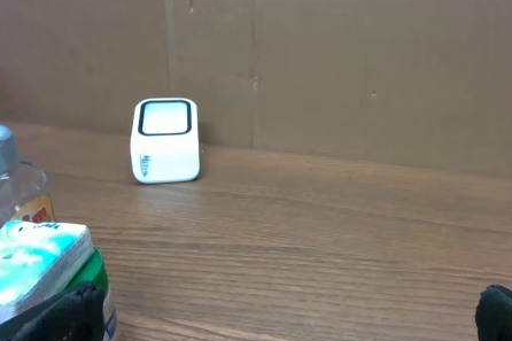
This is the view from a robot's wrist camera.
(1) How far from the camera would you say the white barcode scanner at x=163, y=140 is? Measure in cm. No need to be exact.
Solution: 51 cm
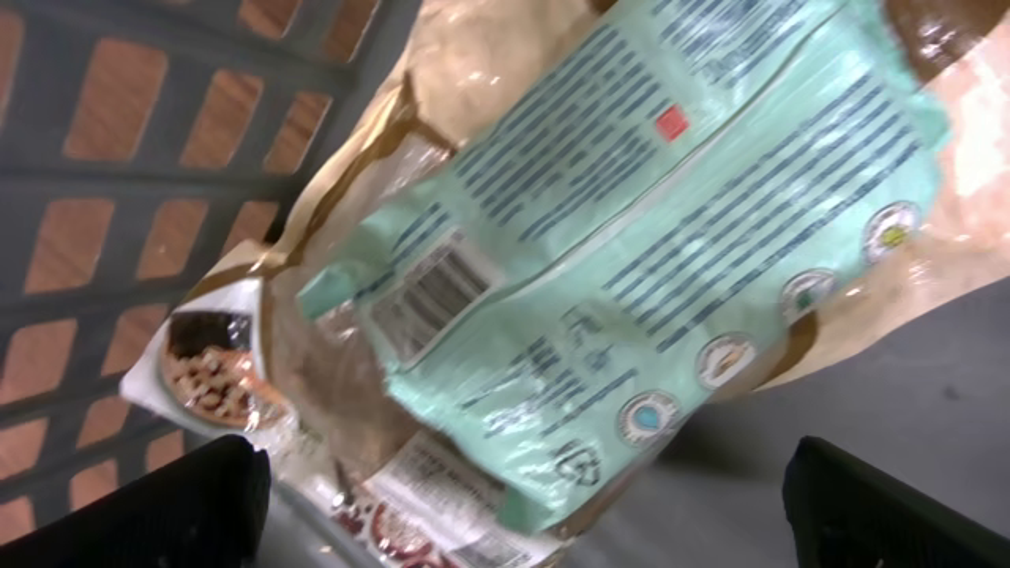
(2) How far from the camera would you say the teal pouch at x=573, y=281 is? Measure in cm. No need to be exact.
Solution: 10 cm
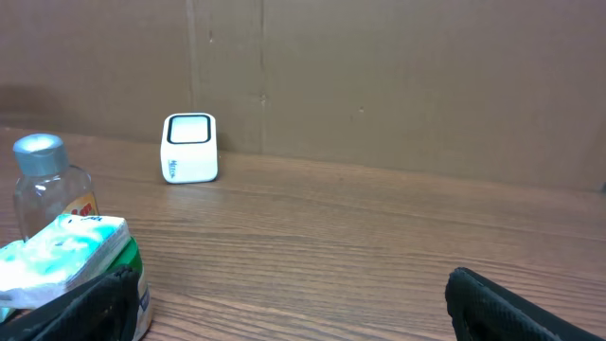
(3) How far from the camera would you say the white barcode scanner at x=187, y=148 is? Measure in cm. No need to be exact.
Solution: 51 cm
